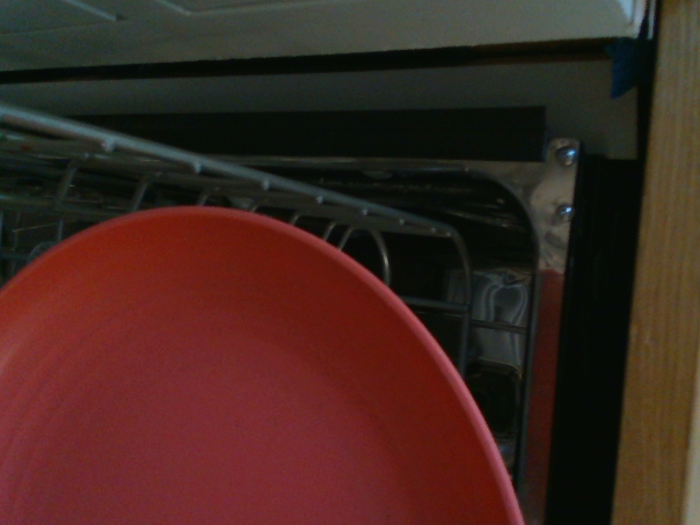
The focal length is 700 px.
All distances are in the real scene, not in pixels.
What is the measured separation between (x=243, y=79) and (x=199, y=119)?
0.048 m

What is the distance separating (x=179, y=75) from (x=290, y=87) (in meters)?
0.080

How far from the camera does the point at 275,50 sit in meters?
0.366

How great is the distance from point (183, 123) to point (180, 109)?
1.8 cm

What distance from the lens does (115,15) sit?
336 millimetres

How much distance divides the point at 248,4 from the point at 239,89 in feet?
0.415

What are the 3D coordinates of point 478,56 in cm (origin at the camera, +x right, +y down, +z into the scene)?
(6.2, -10.1, 34.3)

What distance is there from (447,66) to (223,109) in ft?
0.530

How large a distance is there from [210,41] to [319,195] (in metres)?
0.135

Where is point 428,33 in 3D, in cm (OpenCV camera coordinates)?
(3.4, -10.1, 31.0)

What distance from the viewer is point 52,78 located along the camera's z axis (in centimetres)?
49.5

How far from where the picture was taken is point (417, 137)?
0.372 m

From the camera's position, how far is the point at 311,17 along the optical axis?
12.22 inches

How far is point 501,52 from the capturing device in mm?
338

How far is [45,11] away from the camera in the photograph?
337 mm

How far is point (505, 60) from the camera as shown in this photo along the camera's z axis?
13.39 inches

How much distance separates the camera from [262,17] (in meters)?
0.318

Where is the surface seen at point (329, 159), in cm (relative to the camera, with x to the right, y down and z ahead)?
(-1.2, -5.9, 40.1)
